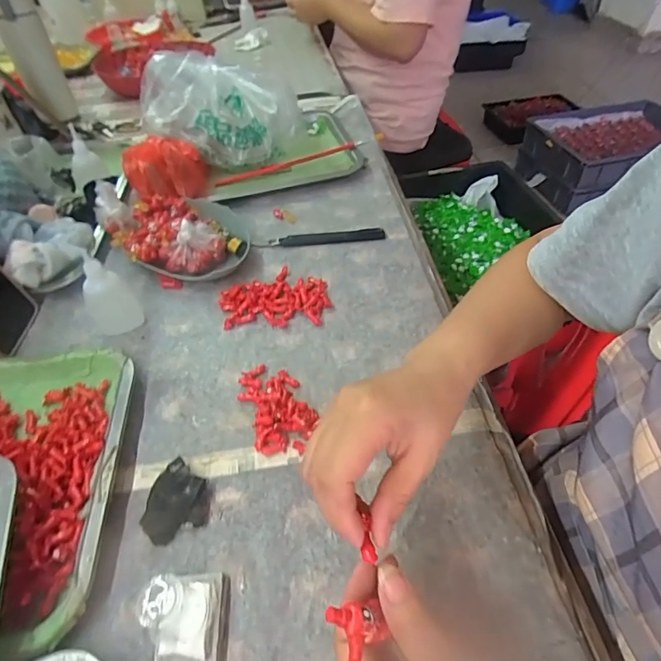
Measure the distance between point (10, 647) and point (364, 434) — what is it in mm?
258

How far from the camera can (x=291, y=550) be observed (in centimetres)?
31.4

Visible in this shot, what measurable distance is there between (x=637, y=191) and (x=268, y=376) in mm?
308

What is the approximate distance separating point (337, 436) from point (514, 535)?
17.2 cm

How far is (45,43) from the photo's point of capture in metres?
0.729

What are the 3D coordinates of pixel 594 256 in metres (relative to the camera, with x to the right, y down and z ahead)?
(0.176, -0.049, 0.302)

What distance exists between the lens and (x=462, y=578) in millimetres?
297

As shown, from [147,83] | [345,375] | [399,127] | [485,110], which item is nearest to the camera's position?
[345,375]

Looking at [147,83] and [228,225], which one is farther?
[147,83]

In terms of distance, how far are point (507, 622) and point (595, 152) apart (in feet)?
5.892

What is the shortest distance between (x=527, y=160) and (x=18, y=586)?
1922 mm

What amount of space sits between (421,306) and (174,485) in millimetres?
281

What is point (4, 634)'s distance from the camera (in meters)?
0.281

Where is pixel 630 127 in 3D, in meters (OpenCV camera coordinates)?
(1.163, -0.787, 1.748)

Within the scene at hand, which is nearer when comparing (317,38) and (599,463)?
(599,463)

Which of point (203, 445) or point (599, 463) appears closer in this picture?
point (599, 463)

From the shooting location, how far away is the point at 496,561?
303 mm

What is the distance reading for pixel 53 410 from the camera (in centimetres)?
39.8

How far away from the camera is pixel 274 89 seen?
2.018ft

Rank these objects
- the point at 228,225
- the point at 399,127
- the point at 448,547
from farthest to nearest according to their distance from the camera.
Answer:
the point at 399,127 > the point at 228,225 > the point at 448,547

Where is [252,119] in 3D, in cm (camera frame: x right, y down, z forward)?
(-10.8, -29.3, 62.6)

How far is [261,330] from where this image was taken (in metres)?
0.454

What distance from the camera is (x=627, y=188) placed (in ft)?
0.888
